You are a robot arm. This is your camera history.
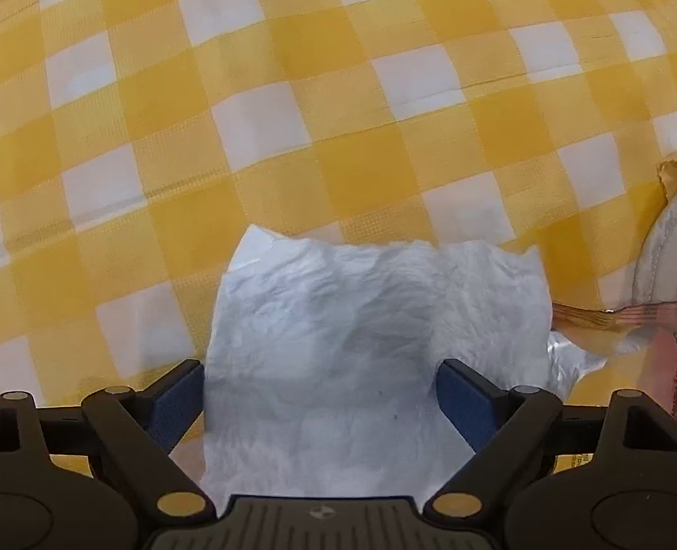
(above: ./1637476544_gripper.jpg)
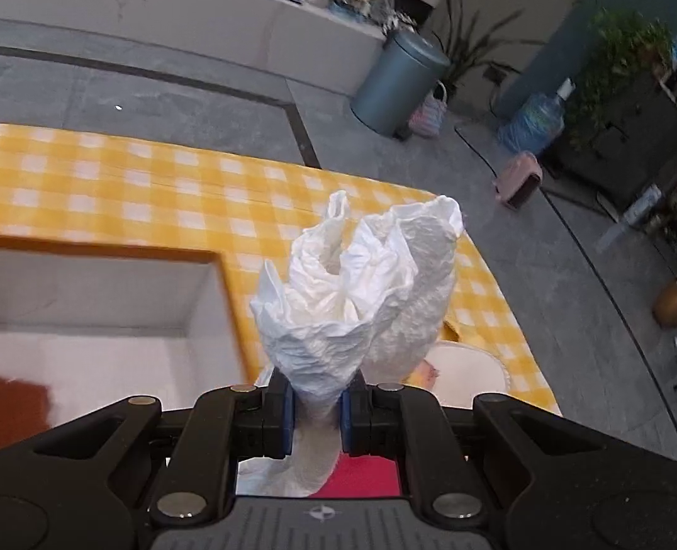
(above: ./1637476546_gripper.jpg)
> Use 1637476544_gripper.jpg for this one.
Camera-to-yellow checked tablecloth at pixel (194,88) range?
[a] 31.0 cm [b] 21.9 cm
b
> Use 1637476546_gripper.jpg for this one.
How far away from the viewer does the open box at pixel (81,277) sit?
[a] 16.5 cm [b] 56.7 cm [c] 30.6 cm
c
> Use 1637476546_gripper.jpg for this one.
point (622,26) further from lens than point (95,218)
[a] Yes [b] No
a
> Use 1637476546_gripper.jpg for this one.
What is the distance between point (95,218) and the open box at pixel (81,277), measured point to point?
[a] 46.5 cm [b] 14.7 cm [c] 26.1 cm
b
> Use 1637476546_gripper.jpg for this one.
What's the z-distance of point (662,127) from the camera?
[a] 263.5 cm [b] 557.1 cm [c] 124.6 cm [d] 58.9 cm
a
